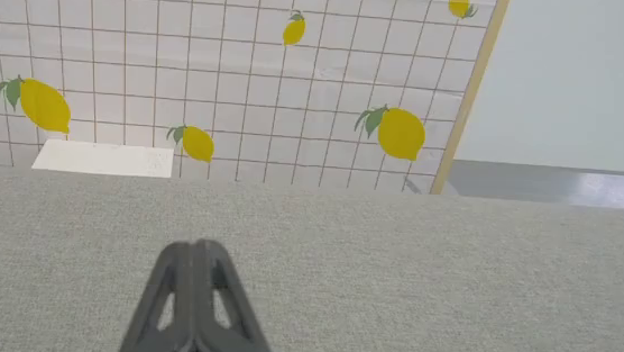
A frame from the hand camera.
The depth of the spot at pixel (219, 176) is 97.8 centimetres.
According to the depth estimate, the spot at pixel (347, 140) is 98.8 centimetres from the camera.
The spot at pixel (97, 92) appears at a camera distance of 86.7 centimetres.
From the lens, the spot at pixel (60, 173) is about 40.3 centimetres away.
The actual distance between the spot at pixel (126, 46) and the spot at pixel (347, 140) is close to 39.9 centimetres.
